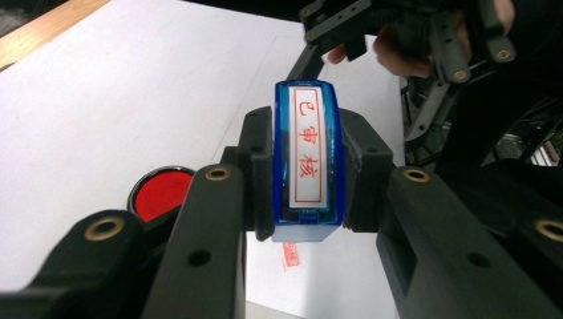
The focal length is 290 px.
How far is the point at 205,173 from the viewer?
80 millimetres

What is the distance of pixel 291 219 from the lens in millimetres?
95

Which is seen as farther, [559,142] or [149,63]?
[559,142]

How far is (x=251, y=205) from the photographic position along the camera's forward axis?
0.09 m

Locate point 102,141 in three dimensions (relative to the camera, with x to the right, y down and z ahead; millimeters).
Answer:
(-187, -19, 299)

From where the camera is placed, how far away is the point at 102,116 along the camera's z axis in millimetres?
322

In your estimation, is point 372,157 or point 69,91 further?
point 69,91

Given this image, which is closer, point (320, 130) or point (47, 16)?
point (320, 130)

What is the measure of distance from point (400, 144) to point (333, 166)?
26.5cm

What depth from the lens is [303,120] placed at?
0.325 feet

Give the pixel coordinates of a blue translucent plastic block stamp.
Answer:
[306, 160]

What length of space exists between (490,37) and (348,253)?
0.18m

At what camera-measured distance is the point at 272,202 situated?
93 millimetres

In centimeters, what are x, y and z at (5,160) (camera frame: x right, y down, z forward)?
(-26.5, 0.0, 27.5)

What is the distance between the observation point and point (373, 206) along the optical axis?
0.296 ft

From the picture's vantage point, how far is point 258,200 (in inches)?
3.56

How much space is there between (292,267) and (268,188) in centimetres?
16.3

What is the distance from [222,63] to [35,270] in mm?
308
